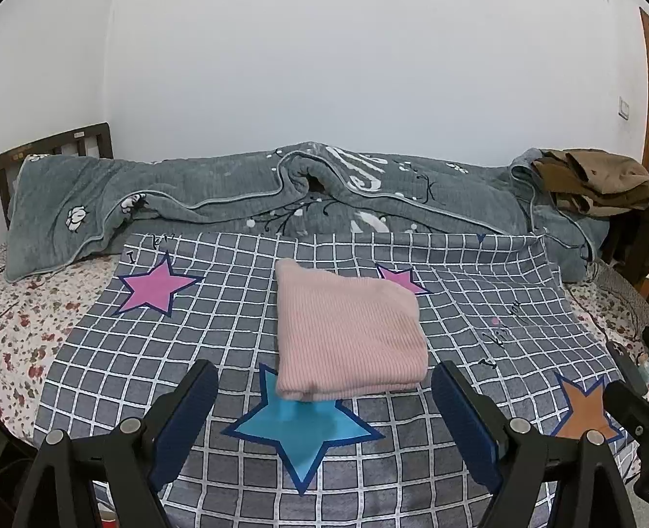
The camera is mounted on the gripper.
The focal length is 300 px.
[INFO] pixel of the pink knit garment: x=349, y=333
[INFO] camera range to point x=121, y=335 (millimetres): 382
[INFO] camera range to point x=467, y=146 (millimetres): 931
[INFO] can see the checked sheet: Yes
